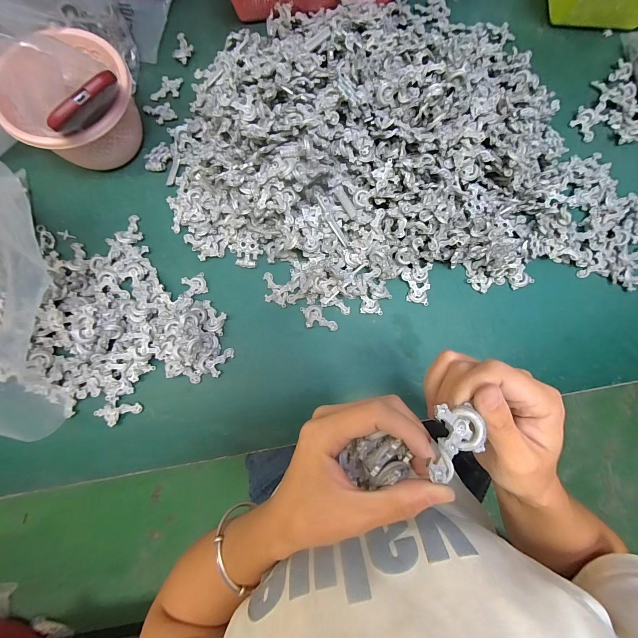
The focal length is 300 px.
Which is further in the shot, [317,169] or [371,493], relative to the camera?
[317,169]

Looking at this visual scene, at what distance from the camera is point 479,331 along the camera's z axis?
0.394 meters

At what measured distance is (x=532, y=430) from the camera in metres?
0.172

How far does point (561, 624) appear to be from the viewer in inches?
6.22

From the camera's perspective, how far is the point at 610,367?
38.5cm

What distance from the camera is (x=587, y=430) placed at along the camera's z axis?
3.648 ft

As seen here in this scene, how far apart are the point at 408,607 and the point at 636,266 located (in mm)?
497

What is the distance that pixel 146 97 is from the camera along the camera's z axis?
1.428ft

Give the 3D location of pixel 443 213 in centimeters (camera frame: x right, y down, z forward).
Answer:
(14.8, -12.5, 35.2)

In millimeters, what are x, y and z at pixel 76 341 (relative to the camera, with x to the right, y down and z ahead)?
(-286, 27, 349)

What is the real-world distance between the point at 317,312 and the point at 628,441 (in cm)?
139.9

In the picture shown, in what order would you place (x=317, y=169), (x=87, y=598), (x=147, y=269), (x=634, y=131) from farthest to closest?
(x=87, y=598) > (x=634, y=131) > (x=147, y=269) > (x=317, y=169)

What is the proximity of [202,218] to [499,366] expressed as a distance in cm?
37.3

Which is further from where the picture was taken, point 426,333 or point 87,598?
point 87,598

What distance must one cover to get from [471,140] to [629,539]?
1.563 meters

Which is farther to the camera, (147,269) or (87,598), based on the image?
(87,598)

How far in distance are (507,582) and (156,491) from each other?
1.190 m

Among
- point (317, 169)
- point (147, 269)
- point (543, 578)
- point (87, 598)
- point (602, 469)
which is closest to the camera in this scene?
point (543, 578)

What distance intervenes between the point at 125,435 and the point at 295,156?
1.250ft

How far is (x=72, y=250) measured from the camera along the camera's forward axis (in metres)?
0.389

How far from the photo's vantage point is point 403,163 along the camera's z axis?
348 millimetres

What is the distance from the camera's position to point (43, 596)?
37.59 inches

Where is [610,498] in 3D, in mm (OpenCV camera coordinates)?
(1061, 654, 1081)
